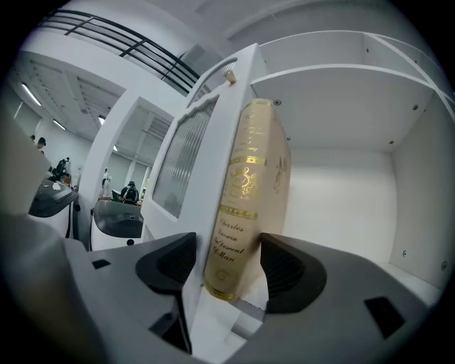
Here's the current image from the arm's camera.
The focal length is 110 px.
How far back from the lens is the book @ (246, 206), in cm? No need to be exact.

9 centimeters

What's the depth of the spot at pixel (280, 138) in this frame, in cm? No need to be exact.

12 centimeters

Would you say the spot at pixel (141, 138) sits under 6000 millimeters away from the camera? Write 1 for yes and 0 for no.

1

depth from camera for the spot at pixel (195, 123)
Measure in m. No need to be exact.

0.22 meters

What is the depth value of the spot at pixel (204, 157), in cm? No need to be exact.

14 centimeters

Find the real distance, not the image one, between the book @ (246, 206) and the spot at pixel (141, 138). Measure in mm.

3658 millimeters

